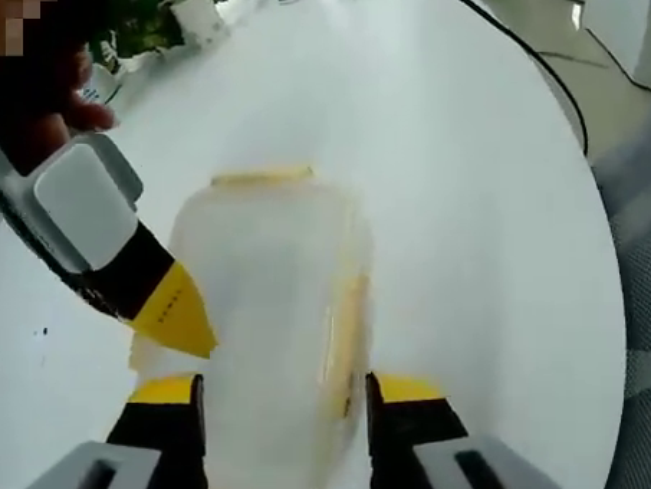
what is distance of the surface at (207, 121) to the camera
~32.7 cm
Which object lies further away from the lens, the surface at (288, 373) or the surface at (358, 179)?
The surface at (358, 179)
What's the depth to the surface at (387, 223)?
~21.6 cm
